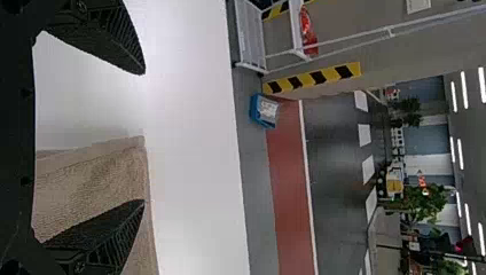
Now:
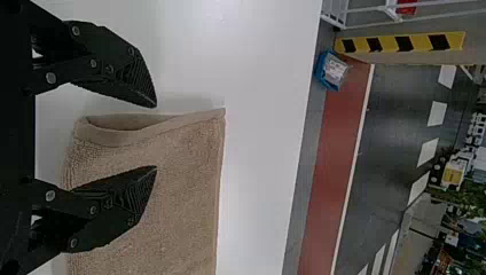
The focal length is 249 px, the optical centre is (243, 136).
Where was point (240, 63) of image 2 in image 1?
[152, 89]
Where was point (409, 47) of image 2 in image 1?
[323, 79]
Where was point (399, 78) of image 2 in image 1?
[325, 109]
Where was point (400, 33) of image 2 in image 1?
[313, 70]
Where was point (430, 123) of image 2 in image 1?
[361, 143]
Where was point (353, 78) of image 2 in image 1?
[286, 114]
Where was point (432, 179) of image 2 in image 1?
[380, 192]
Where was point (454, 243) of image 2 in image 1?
[417, 248]
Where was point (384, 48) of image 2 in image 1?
[304, 84]
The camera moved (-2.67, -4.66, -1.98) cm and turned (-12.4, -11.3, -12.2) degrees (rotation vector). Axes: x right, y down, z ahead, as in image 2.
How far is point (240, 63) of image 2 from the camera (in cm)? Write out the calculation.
In image 1: (152, 89)
Lens distortion: small
Corrected for the turn = (152, 89) rotated by (12.4, 11.3, 12.2) degrees = (218, 20)
Shift in y = 20 - 63 = -43 px
Pixels from centre = 20 - 136 = -116 px
Depth = (focal length * move down - pixels from centre * move ahead) / shift = (249 * (-4.66) - (-116) * (-1.98)) / (-43) = (-1160.34 - 229.68) / (-43) = -1390.02 / (-43) = 32.3 cm
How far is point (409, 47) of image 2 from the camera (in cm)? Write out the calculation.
In image 1: (323, 79)
Lens distortion: small
Corrected for the turn = (323, 79) rotated by (12.4, 11.3, 12.2) degrees = (409, 38)
Shift in y = 38 - 47 = -9 px, too small to triangulate
Depth ~ 162.9 cm
